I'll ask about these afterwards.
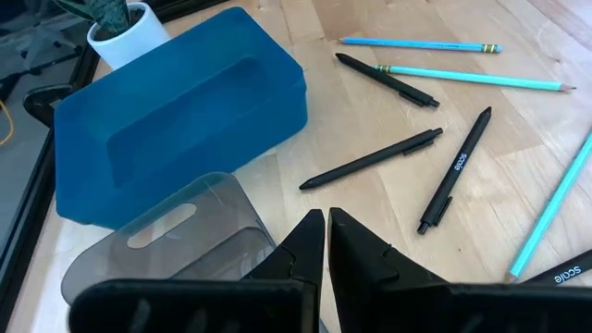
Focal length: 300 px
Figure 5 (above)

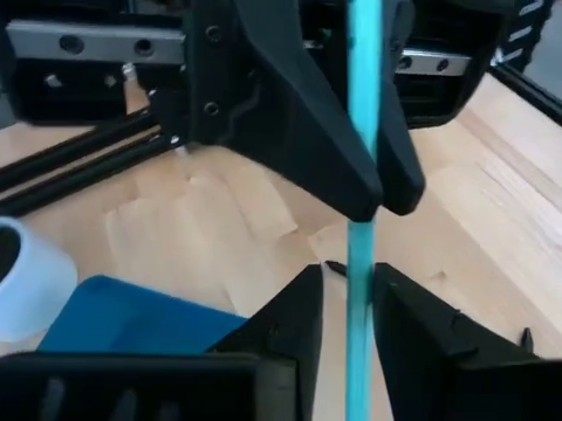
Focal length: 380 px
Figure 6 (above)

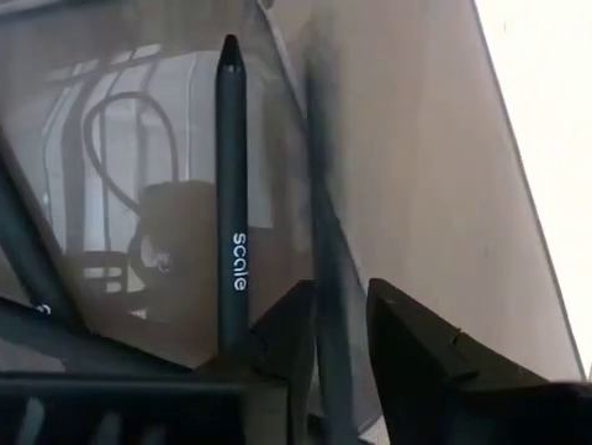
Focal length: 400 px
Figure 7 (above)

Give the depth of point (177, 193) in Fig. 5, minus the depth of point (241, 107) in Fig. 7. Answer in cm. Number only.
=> 9.0
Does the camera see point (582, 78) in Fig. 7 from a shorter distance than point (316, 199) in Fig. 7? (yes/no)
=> No.
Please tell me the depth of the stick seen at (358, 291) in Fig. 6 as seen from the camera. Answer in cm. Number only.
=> 10.8
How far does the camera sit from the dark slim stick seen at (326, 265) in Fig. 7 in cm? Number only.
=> 14.8
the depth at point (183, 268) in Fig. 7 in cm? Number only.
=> 13.6
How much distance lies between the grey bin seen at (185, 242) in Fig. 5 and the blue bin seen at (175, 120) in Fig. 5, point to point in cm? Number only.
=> 19.2
